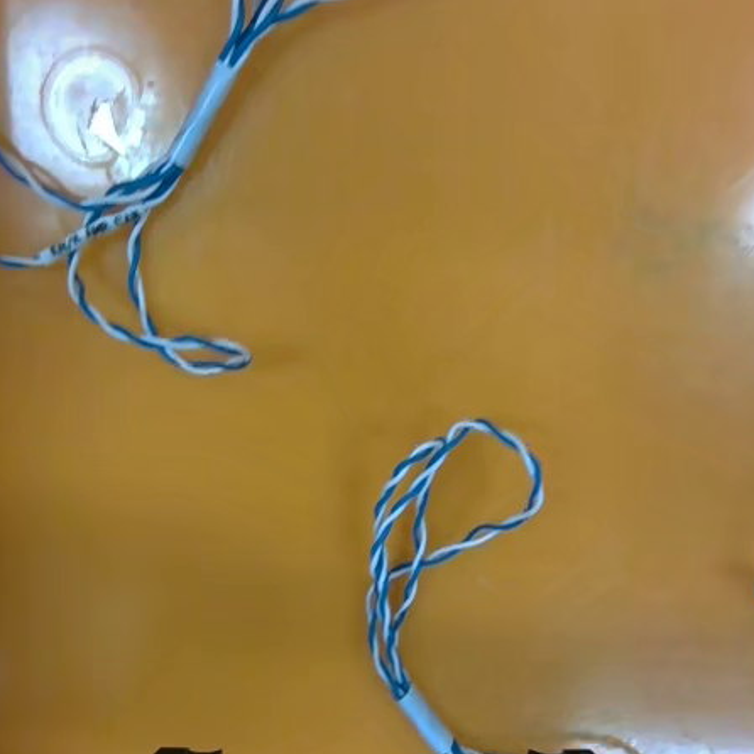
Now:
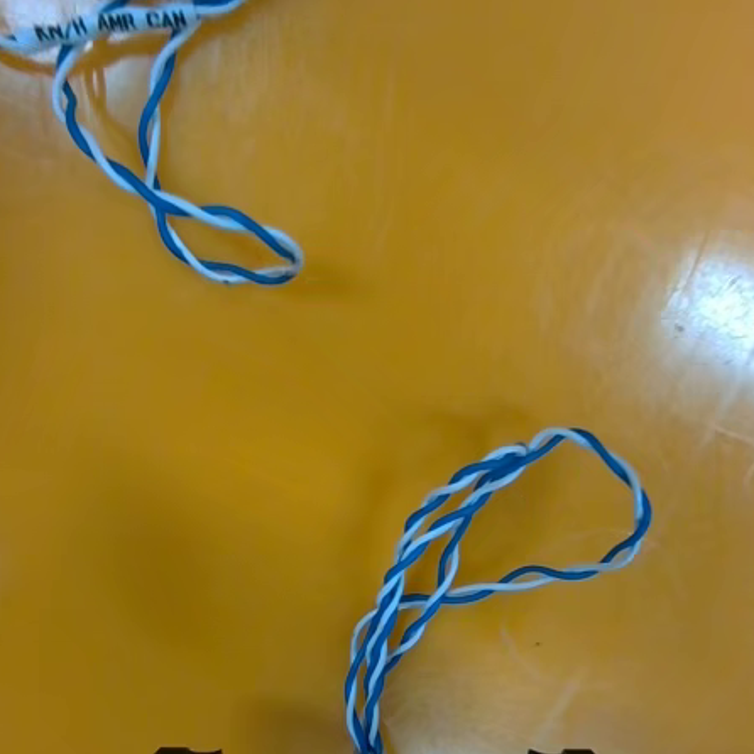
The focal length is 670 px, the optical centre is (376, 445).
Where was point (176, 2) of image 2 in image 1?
[131, 205]
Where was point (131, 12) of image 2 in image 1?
[104, 220]
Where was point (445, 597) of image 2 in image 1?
[424, 561]
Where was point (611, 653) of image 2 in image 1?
[567, 576]
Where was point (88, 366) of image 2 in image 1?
[135, 451]
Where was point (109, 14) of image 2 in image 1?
[91, 226]
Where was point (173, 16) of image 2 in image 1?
[131, 214]
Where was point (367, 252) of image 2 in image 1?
[299, 329]
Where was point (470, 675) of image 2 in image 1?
[463, 614]
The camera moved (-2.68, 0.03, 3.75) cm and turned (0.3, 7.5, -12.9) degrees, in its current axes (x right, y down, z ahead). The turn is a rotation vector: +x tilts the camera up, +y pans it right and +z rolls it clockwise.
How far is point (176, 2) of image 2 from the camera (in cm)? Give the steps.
In image 1: (131, 205)
Lens distortion: small
With the camera's turn undone = (131, 205) rotated by (-0.3, -7.5, 12.9) degrees = (92, 135)
Shift in y = 135 - 2 = 133 px
Pixels from centre = 135 - 445 = -310 px
Depth = (focal length * move down - pixels from centre * move ahead) / shift = (670 * 0.03 - (-310) * 3.75) / 133 = (20.1 - (-1162.5)) / 133 = 1182.6 / 133 = 8.9 cm
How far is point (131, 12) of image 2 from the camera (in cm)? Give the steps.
In image 1: (104, 220)
Lens distortion: small
With the camera's turn undone = (104, 220) rotated by (-0.3, -7.5, 12.9) degrees = (59, 142)
Shift in y = 142 - 12 = 130 px
Pixels from centre = 142 - 445 = -303 px
Depth = (focal length * move down - pixels from centre * move ahead) / shift = (670 * 0.03 - (-303) * 3.75) / 130 = (20.1 - (-1136.25)) / 130 = 1156.35 / 130 = 8.9 cm
